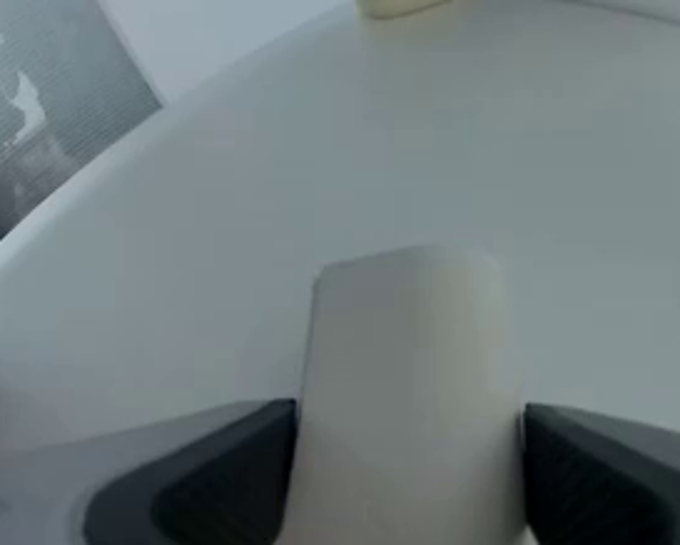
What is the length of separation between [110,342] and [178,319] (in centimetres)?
4.9

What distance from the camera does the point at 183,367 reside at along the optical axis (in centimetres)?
17.2

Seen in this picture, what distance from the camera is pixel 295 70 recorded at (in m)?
0.320

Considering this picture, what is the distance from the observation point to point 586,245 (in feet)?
0.417

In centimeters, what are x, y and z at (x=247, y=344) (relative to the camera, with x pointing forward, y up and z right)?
(16.4, -3.1, -3.9)

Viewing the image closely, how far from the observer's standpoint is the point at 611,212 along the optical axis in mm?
129

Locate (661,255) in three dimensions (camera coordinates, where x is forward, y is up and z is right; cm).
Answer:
(11.1, 0.4, 12.1)

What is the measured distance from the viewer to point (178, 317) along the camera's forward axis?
0.191 meters

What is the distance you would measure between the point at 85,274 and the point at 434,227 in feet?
0.783

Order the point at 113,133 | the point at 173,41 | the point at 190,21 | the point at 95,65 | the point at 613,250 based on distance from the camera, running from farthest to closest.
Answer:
1. the point at 113,133
2. the point at 95,65
3. the point at 173,41
4. the point at 190,21
5. the point at 613,250

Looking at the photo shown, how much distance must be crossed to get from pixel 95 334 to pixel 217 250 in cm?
8.9

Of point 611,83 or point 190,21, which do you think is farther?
point 190,21

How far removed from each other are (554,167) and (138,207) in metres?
0.281

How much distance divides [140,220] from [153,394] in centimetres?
14.1

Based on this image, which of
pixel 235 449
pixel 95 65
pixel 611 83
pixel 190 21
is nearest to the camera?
pixel 235 449

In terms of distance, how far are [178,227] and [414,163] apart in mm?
152

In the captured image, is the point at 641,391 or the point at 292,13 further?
the point at 292,13

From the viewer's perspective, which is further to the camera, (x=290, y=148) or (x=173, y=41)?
(x=173, y=41)

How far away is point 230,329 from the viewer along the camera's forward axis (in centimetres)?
17.3

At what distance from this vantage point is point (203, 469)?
0.213 ft

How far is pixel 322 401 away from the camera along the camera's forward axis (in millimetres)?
95

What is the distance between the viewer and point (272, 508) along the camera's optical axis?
0.283ft

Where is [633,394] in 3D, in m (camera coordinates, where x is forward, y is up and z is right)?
(0.094, -0.042, 0.089)
